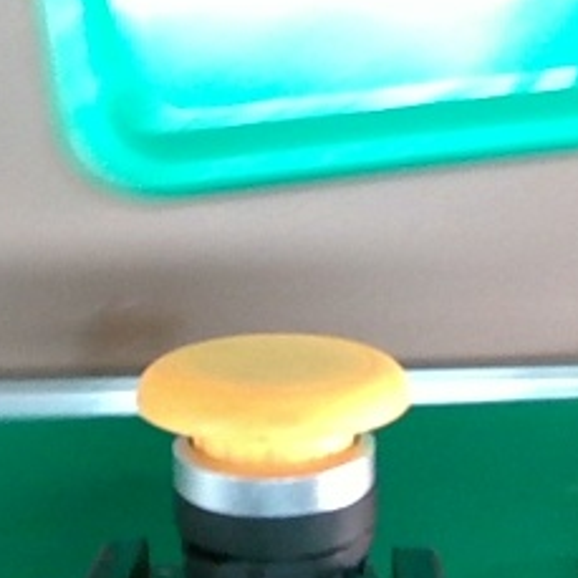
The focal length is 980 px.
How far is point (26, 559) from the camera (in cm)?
25.6
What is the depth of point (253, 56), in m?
0.315
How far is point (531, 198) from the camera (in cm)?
33.1
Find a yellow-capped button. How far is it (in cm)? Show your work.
Location: (268, 402)
Endpoints: (140, 405), (407, 405)
Size in the image = 407 - 140 = 267 px
True size ≈ 3.9 cm
Distance = focal length · true size / size in the image = 980 · 3.9 / 267 = 14.3 cm
